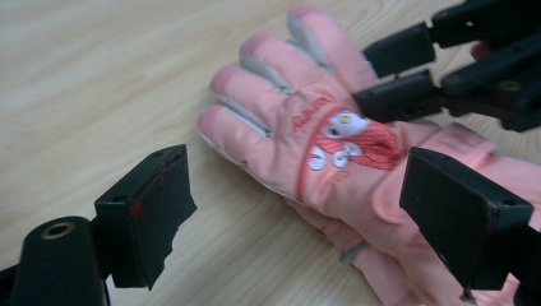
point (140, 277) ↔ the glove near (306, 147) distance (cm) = 9.8
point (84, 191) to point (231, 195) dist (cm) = 10.1
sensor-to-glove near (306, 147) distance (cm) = 14.5
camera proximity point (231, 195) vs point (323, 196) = point (323, 196)
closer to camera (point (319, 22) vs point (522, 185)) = point (522, 185)
